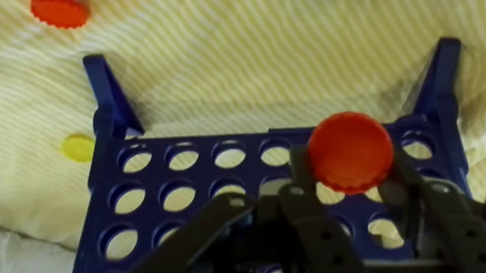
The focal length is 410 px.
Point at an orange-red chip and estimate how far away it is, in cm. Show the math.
Position in the image: (350, 151)
Opposite edges: (310, 159), (393, 146)
Apparent size = √((393 − 310)² + (159 − 146)²) = 84 px
True size ≈ 3.1 cm
Distance from the camera = focal length × true size ÷ apparent size = 410 × 3.1 ÷ 84 = 15.1 cm
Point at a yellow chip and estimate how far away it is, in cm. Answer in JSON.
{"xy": [78, 147], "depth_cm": 36.9}
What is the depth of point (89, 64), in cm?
29.9
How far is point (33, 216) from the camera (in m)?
0.458
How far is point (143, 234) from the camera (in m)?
0.267
